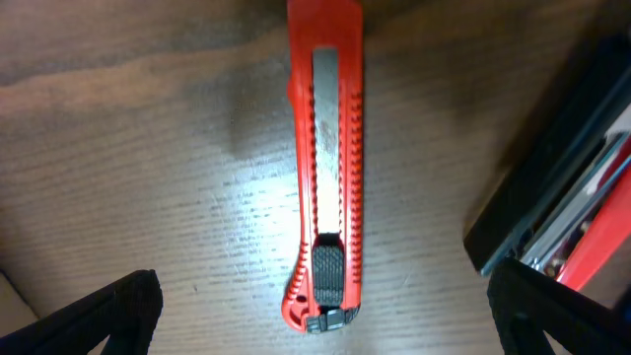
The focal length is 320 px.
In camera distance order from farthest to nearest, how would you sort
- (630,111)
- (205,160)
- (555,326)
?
(205,160) > (630,111) > (555,326)

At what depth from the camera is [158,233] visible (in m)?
0.153

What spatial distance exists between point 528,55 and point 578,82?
0.76 inches

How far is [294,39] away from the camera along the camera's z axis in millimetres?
105

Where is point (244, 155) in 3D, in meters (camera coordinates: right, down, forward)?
(-0.028, -0.009, 0.132)

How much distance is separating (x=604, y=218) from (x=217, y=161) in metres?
0.143

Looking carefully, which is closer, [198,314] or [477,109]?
[477,109]

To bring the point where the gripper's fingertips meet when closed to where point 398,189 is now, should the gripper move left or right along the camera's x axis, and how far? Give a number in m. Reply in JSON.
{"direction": "right", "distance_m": 0.036}

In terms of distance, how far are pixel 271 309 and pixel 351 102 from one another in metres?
0.115

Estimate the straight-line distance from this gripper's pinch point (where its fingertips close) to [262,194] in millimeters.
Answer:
56

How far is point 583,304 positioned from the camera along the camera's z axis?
6.8 cm

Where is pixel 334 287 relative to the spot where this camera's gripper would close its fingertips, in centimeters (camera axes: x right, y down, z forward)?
(1.0, 1.5, 4.8)

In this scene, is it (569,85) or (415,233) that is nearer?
(569,85)

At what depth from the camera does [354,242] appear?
0.133 meters

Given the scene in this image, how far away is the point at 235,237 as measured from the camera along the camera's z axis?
0.492 feet

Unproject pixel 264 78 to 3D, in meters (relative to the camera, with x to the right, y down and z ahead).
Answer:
(-0.018, -0.036, 0.119)

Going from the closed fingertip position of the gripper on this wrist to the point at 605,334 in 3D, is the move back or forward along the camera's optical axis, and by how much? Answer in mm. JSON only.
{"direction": "back", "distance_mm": 37}

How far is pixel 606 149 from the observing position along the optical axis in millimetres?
101

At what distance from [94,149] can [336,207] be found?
10.8 cm

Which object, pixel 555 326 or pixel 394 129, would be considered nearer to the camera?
pixel 555 326

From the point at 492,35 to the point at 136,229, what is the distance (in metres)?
0.169

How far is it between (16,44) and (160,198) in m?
0.079

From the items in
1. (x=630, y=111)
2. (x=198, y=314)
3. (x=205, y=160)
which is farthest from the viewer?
(x=198, y=314)

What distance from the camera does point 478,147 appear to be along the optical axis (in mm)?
122

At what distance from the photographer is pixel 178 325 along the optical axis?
0.585ft

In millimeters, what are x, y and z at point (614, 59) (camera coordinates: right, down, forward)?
(93, -36, 97)

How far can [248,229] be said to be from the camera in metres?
0.147
